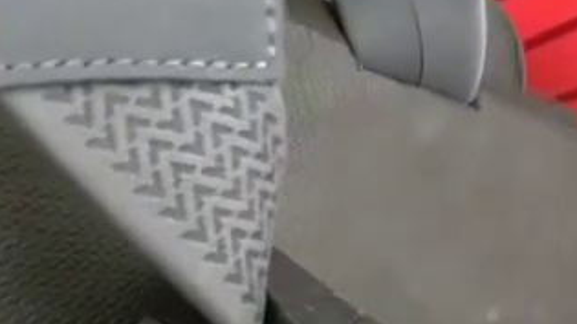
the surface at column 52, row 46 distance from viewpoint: 7 centimeters.
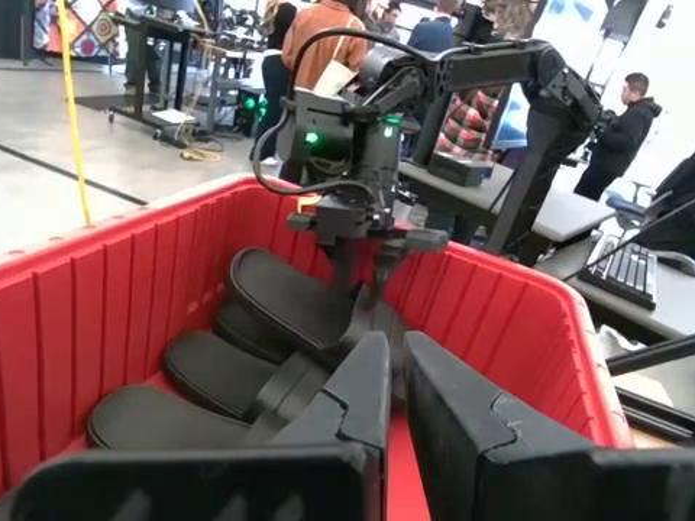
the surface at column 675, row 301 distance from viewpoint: 104 centimeters.
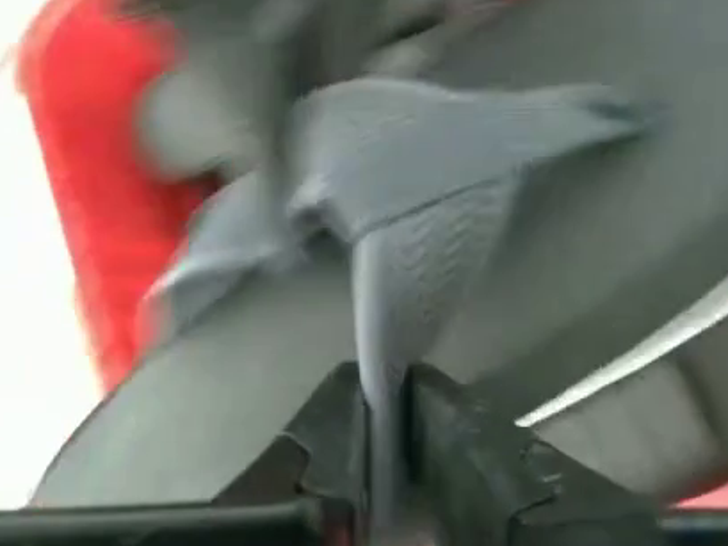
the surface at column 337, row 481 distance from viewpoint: 6 centimeters.
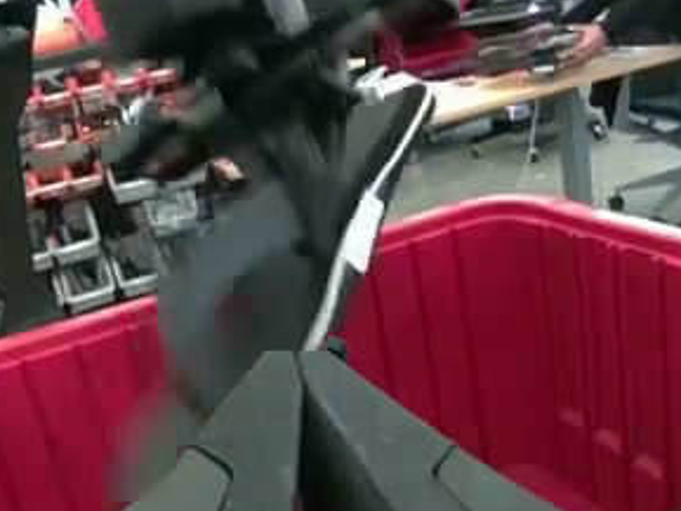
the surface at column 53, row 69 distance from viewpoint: 201 centimeters.
